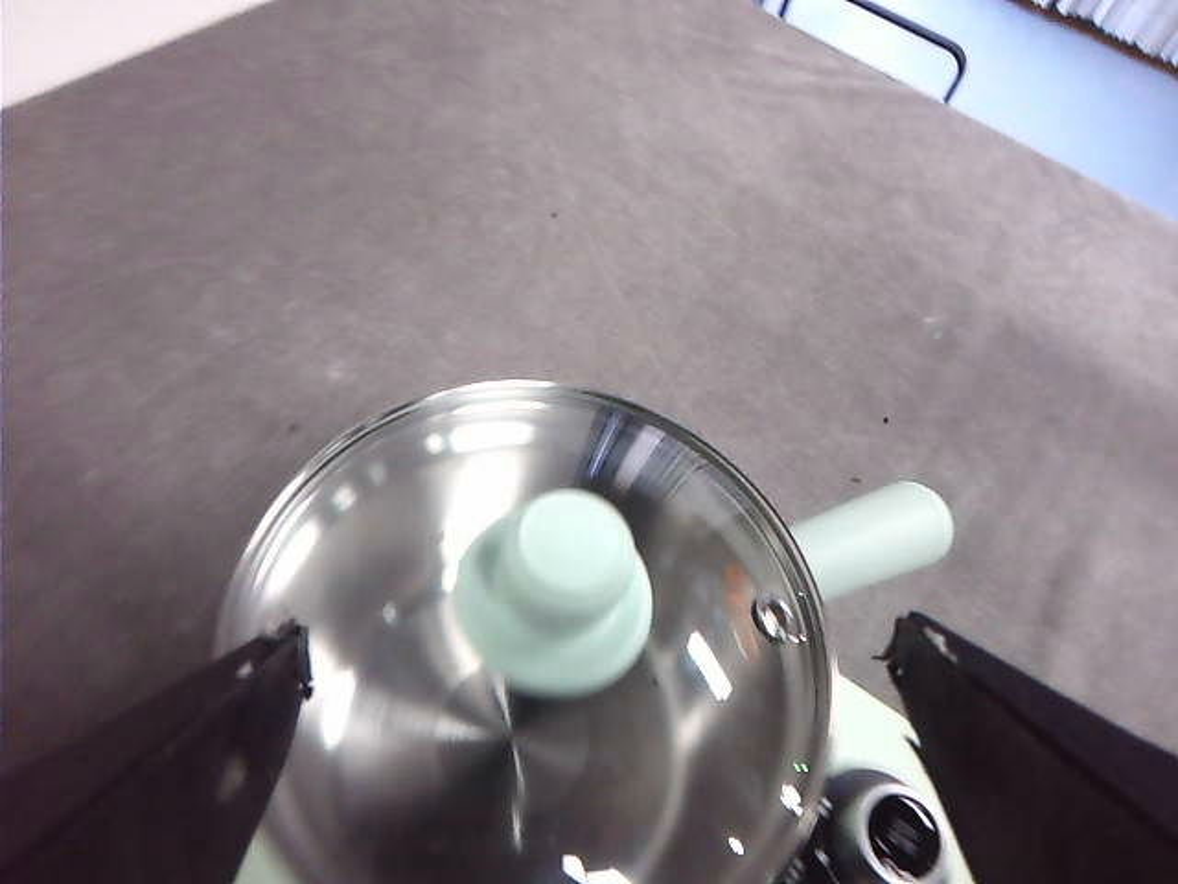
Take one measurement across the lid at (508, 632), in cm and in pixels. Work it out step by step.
Real span ~ 15.7 cm
Opposite edges: (219, 632), (821, 632)
Span in pixels = 821 - 219 = 602 px
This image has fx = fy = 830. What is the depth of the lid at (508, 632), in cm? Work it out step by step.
Depth = focal length * real span / span in pixels = 830 * 15.7 / 602 = 21.6 cm
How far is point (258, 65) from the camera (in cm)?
57.0
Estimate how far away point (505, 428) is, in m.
0.25
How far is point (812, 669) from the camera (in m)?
0.23
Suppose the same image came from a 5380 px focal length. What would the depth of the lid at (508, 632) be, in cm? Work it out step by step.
Depth = focal length * real span / span in pixels = 5380 * 15.7 / 602 = 140.3 cm
